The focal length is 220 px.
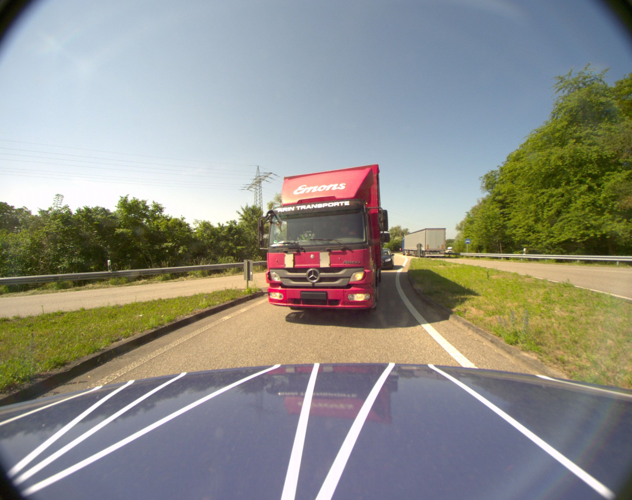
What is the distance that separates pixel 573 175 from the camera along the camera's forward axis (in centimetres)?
2060

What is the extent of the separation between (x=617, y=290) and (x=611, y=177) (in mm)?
20872

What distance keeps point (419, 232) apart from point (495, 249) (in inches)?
484

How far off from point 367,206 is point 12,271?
22.6 m

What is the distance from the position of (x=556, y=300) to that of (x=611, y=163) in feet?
84.7

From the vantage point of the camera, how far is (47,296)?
31.5ft

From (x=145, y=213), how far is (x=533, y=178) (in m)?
38.8

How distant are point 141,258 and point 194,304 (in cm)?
1937

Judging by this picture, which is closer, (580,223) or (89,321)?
(89,321)

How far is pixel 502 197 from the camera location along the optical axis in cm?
3077

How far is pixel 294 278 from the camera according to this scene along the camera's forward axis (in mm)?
4362

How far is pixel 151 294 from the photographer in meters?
9.33

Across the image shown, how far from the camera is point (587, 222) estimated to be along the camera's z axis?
65.3 ft

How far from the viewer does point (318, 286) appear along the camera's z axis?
419cm

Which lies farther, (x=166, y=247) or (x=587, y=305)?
(x=166, y=247)

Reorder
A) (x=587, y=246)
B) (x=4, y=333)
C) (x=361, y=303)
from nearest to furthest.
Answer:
(x=361, y=303) < (x=4, y=333) < (x=587, y=246)

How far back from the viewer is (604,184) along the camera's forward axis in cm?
1904

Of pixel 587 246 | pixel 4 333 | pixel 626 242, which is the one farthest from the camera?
pixel 587 246

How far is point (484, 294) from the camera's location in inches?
265

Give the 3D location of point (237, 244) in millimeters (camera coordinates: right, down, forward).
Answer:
(-8995, -939, 24892)

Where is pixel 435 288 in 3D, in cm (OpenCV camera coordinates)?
(425, 129, 796)

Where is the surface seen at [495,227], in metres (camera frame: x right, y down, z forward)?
(24.41, -3.45, 30.35)

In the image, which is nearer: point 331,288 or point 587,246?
point 331,288
